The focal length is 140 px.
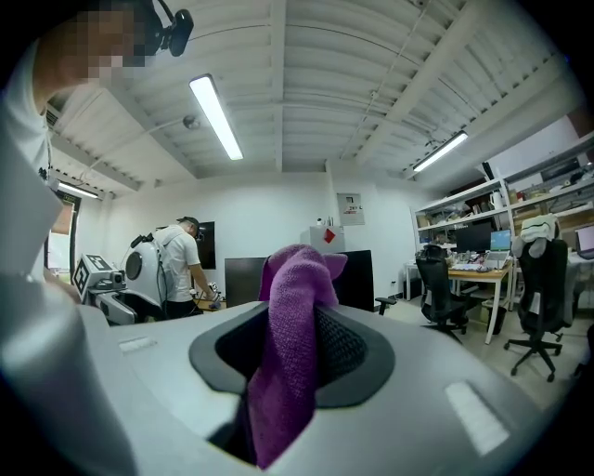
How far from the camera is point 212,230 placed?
1.920 metres

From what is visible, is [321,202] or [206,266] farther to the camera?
[321,202]

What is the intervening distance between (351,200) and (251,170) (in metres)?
1.843

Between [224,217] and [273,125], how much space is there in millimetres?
1586

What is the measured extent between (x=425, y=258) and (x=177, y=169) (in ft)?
12.586

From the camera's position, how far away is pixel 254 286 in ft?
1.686

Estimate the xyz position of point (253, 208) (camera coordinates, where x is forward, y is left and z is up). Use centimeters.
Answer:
(226.3, 70.9, 43.7)

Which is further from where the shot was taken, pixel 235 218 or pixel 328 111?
pixel 235 218

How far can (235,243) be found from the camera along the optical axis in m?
2.157

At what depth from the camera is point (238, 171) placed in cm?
233.6

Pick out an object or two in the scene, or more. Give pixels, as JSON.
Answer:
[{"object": "monitor", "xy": [357, 280]}, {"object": "cloth", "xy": [292, 345]}]

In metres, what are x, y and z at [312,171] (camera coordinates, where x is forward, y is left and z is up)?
(2.489, -0.297, 1.187)

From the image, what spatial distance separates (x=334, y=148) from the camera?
2091 millimetres

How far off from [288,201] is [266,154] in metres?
0.870

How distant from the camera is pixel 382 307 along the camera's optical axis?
1125 mm

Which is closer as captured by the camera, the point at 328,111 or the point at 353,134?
the point at 328,111

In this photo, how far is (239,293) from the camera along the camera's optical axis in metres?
0.535

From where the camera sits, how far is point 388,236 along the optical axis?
7.615 feet
